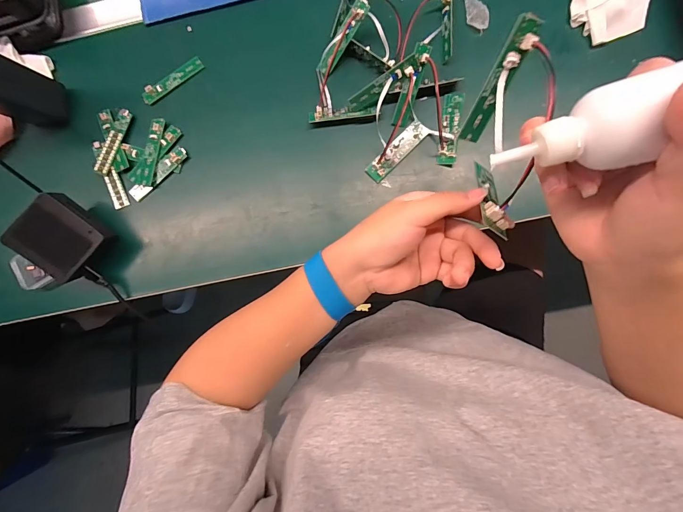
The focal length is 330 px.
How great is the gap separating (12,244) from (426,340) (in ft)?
1.532

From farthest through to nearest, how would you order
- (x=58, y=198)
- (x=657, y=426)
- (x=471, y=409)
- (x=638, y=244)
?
(x=58, y=198), (x=471, y=409), (x=657, y=426), (x=638, y=244)

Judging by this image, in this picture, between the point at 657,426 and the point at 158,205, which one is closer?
the point at 657,426

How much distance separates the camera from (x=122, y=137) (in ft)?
1.356

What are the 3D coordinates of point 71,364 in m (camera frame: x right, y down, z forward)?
(-0.876, 0.354, 1.081)

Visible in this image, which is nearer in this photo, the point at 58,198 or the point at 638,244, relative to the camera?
the point at 638,244

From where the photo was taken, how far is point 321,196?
0.396m

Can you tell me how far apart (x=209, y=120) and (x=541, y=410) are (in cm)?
45.7

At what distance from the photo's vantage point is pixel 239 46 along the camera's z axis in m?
0.419

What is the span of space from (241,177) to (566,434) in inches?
15.74

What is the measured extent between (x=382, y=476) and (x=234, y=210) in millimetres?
315

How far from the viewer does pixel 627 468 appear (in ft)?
0.668

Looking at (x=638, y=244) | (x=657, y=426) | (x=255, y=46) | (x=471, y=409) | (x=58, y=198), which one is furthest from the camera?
(x=255, y=46)

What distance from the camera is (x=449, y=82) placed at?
0.379 meters

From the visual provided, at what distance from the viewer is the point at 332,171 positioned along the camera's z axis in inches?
15.72

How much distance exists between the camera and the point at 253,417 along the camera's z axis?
285 mm

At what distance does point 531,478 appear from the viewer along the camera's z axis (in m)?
0.216

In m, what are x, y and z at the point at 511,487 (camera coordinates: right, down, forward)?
(0.108, 0.146, 0.210)

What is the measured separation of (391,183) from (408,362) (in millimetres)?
201

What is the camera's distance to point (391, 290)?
0.841 ft

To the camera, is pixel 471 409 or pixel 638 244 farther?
pixel 471 409

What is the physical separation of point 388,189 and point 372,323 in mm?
170

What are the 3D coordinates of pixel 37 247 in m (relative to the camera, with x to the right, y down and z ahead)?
(-0.328, -0.009, 0.360)
